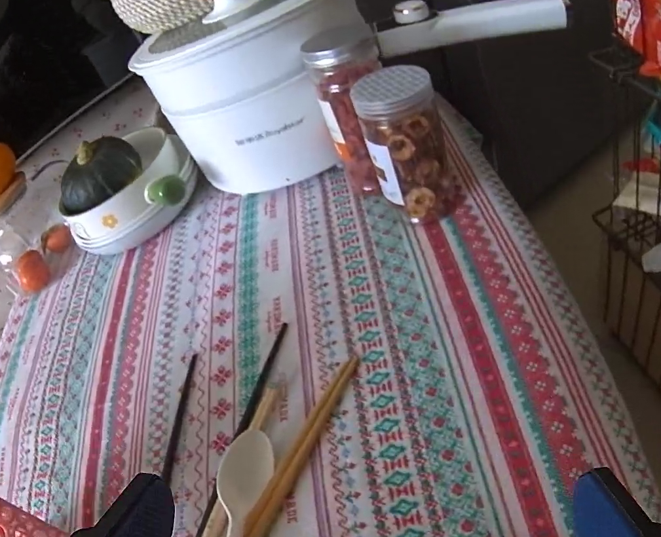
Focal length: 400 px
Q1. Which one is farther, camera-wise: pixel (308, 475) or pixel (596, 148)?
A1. Farther: pixel (596, 148)

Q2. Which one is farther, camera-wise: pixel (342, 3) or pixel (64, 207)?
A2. Farther: pixel (64, 207)

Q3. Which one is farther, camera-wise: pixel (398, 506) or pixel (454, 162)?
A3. Farther: pixel (454, 162)

